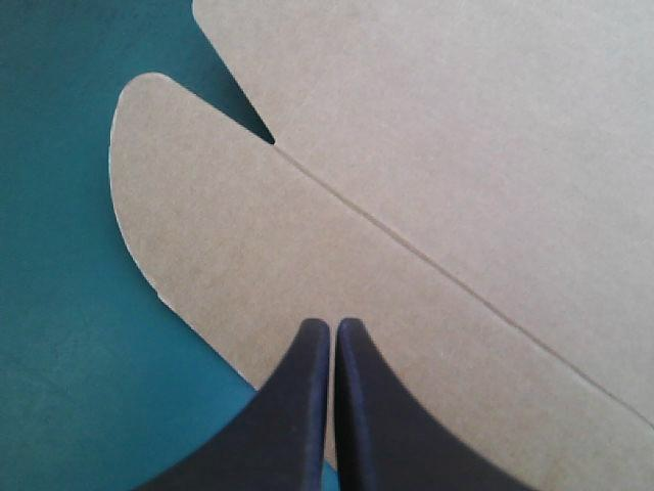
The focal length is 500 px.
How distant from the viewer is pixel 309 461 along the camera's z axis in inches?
2.59

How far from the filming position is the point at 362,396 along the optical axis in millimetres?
85

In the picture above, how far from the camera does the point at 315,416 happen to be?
0.079 metres

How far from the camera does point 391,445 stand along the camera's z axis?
7.0 centimetres

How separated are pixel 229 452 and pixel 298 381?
0.076 feet

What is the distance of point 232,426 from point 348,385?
0.074ft

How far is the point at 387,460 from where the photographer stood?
0.066 metres

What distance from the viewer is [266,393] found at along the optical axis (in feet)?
0.280

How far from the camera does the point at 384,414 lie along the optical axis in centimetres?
7.9

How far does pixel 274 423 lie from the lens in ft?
0.248

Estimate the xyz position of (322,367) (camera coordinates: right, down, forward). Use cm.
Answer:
(-0.1, 2.8, 9.6)

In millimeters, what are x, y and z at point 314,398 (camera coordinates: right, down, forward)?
(-2, 29, 84)

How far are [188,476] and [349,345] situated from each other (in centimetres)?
4.7

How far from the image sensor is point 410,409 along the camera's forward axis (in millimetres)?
81

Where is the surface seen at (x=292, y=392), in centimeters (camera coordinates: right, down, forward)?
(-0.6, 2.9, 8.5)
